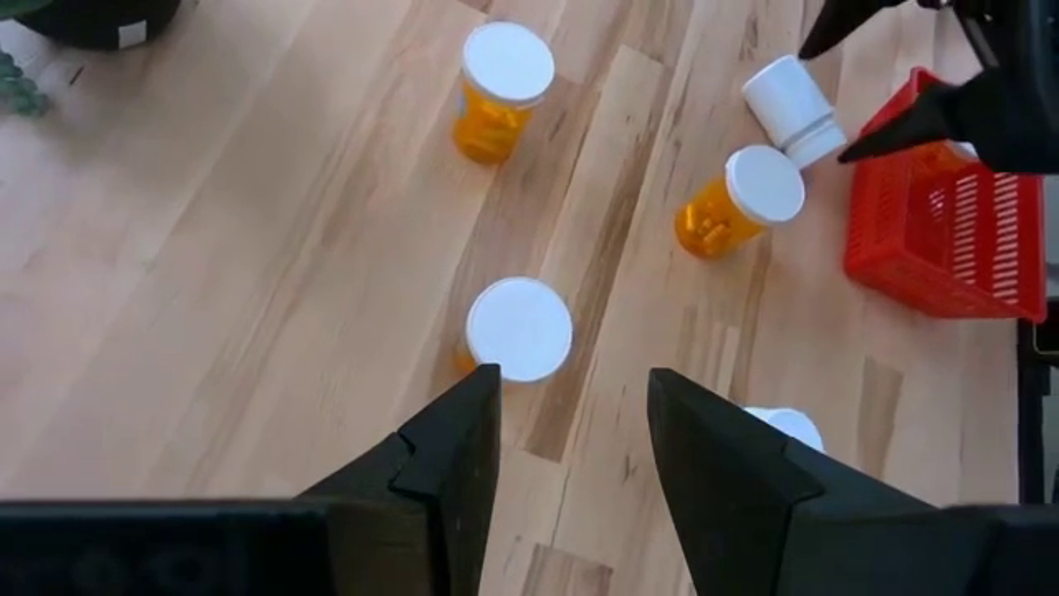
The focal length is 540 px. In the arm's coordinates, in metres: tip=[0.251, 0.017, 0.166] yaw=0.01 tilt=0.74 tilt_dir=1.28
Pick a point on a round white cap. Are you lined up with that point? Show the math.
Round white cap: pixel (520, 325)
Spot straight below the gripper: (463, 456)
Gap right in the picture: about 0.012 m
Gap up in the picture: about 0.049 m
Picture right, in the arm's axes = (cos(yaw), sin(yaw)) = (cos(0.01), sin(0.01)) = (1.000, 0.010)
Picture up, in the arm's axes = (-sin(yaw), cos(yaw)) = (-0.010, 1.000)
Move = gap right * picture right + gap up * picture up = 0.012 * (1.000, 0.010) + 0.049 * (-0.010, 1.000) = (0.012, 0.049) m
Target = tip + move = (0.251, 0.017) + (0.012, 0.049) = (0.263, 0.066) m
Distance to move = sqrt(0.012^2 + 0.049^2) = 0.050 m
Lined up (within 0.02 m)? 0.050 >= 0.02, so no
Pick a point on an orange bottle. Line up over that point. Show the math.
Orange bottle: pixel (508, 63)
Spot straight below the gripper: (463, 456)
Gap right in the picture: about 0.003 m
Gap up in the picture: about 0.178 m
Picture right, in the arm's axes = (cos(yaw), sin(yaw)) = (cos(0.01), sin(0.01)) = (1.000, 0.010)
Picture up, in the arm's axes = (-sin(yaw), cos(yaw)) = (-0.010, 1.000)
Move = gap right * picture right + gap up * picture up = 0.003 * (1.000, 0.010) + 0.178 * (-0.010, 1.000) = (0.001, 0.178) m
Target = tip + move = (0.251, 0.017) + (0.001, 0.178) = (0.252, 0.195) m
Distance to move = sqrt(0.001^2 + 0.178^2) = 0.178 m
Lined up before the move (within 0.02 m)? 0.178 >= 0.02, so no
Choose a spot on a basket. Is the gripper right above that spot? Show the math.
Basket: pixel (947, 222)
Spot straight below the gripper: (463, 456)
Gap right in the picture: about 0.362 m
Gap up in the picture: about 0.177 m
Picture right, in the arm's axes = (cos(yaw), sin(yaw)) = (cos(0.01), sin(0.01)) = (1.000, 0.010)
Picture up, in the arm's axes = (-sin(yaw), cos(yaw)) = (-0.010, 1.000)
Move = gap right * picture right + gap up * picture up = 0.362 * (1.000, 0.010) + 0.177 * (-0.010, 1.000) = (0.360, 0.181) m
Target = tip + move = (0.251, 0.017) + (0.360, 0.181) = (0.611, 0.198) m
Distance to move = sqrt(0.360^2 + 0.181^2) = 0.403 m
Lined up (within 0.02 m)? 0.403 >= 0.02, so no
